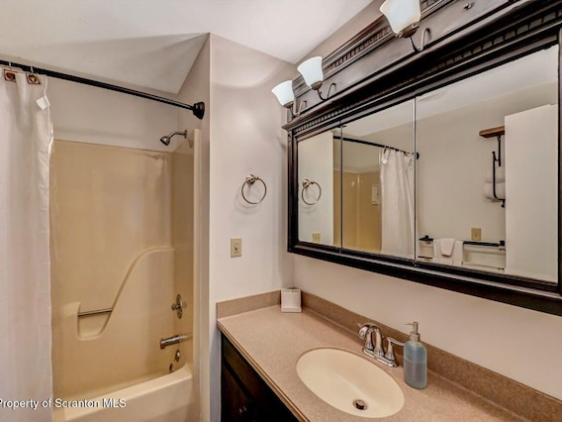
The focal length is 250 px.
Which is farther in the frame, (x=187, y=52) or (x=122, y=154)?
(x=122, y=154)

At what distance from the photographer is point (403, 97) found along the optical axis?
0.95 m

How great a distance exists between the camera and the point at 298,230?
145 centimetres

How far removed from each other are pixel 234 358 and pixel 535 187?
51.2 inches

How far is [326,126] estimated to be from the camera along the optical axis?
130 cm

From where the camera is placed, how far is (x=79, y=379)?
1.58 m

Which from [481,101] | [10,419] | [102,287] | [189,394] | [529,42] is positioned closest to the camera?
[529,42]

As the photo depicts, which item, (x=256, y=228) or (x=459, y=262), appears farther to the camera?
(x=256, y=228)

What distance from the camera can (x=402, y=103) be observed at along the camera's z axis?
0.98 meters

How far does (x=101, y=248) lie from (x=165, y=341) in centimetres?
83

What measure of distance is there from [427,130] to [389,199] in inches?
11.4

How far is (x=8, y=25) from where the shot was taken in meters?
1.22

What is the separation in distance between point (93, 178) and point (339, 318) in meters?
1.91

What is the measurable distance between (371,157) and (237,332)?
1.06m

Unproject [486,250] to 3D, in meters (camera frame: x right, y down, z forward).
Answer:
(0.62, 0.12, 0.77)

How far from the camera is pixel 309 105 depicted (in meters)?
1.33

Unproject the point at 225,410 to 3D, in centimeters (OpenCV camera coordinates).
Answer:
(-30, 106, 130)

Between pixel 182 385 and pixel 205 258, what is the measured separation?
740mm

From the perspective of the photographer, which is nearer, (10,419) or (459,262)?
(459,262)

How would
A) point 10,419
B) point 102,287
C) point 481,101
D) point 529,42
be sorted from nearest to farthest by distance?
point 529,42 → point 481,101 → point 10,419 → point 102,287

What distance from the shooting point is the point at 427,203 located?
3.02 feet

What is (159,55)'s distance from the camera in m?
1.54

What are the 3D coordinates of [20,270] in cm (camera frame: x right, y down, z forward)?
(-118, 27, 107)
